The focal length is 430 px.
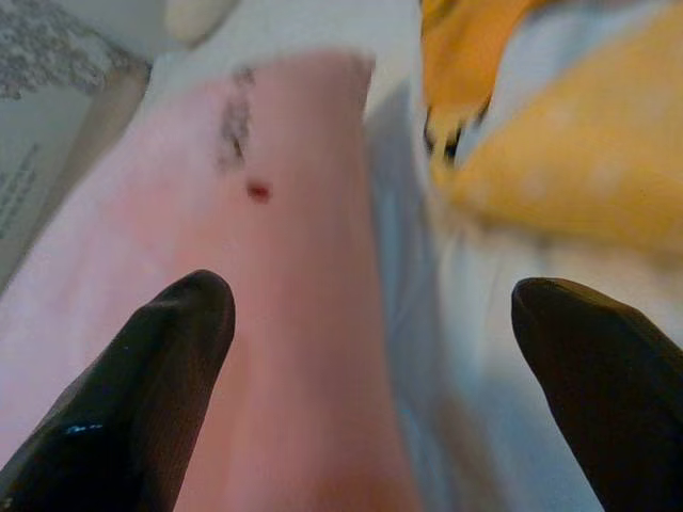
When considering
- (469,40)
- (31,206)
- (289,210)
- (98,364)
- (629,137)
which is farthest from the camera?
(31,206)

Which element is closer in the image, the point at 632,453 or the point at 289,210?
the point at 632,453

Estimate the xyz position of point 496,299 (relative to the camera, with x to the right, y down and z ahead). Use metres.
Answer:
(0.069, 0.019, 0.189)

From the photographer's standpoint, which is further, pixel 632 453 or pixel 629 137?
pixel 629 137

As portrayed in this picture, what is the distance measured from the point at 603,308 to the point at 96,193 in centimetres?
23.7

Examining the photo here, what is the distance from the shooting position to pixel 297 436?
5.01 inches

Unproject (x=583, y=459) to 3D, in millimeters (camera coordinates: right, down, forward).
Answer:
(46, 38, 81)

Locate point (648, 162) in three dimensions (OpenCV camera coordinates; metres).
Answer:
(0.094, -0.028, 0.131)

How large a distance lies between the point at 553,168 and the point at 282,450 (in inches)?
5.09

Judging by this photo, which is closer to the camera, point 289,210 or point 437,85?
point 289,210

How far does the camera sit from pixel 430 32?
0.298m

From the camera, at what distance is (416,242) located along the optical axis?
0.229m

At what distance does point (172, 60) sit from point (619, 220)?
3.842 ft

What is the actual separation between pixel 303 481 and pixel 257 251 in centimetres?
8.6

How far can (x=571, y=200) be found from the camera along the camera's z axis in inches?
5.81

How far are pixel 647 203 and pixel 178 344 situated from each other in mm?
137

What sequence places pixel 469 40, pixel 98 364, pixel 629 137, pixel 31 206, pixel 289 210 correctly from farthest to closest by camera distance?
pixel 31 206, pixel 469 40, pixel 289 210, pixel 629 137, pixel 98 364

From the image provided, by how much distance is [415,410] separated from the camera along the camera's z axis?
18.8 cm

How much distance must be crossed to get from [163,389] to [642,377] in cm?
7.3

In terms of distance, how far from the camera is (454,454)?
17.1cm

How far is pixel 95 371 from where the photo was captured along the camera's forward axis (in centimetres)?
6.5

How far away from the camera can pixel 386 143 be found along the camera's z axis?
0.283 metres

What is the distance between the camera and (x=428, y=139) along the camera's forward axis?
0.249 meters
